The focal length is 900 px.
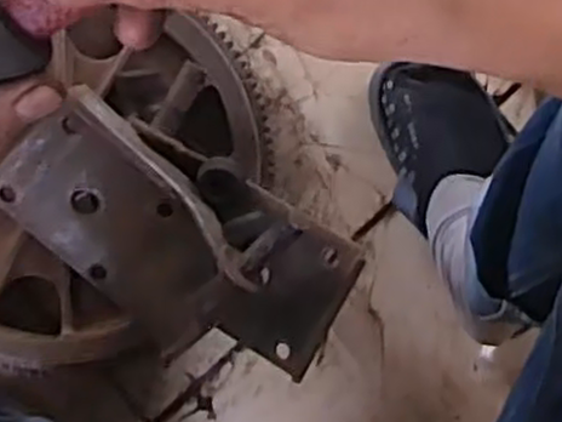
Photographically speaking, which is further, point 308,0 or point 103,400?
point 103,400

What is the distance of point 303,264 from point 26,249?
0.215m

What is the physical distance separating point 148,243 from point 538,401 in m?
0.328

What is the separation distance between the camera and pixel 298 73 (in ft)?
2.504

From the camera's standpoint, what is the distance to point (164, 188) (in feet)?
2.122

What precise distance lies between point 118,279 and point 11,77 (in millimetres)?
442

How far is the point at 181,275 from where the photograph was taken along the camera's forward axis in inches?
26.41

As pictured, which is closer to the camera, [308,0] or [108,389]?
[308,0]

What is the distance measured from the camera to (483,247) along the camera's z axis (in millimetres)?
578

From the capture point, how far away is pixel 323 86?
764 mm

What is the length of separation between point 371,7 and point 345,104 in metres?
0.535

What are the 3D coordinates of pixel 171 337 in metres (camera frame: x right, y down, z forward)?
(-0.083, 0.096, 0.682)

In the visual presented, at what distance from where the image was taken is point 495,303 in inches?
23.56

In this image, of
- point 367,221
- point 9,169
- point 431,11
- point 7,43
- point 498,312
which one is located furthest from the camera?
point 367,221

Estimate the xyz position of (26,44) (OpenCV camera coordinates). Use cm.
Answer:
(-7.3, -4.8, 26.2)

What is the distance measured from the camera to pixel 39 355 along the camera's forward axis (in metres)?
0.695

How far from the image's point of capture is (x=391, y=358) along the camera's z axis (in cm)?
76.6

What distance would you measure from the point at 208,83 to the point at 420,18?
486 mm

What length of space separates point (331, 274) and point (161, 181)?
13.9cm

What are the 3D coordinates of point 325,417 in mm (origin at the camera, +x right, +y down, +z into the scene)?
(38, 176, 760)

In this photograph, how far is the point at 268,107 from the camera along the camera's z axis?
762mm

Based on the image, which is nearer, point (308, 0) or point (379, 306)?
point (308, 0)

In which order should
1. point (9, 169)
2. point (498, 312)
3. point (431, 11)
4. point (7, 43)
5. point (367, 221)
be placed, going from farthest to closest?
point (367, 221), point (9, 169), point (498, 312), point (7, 43), point (431, 11)
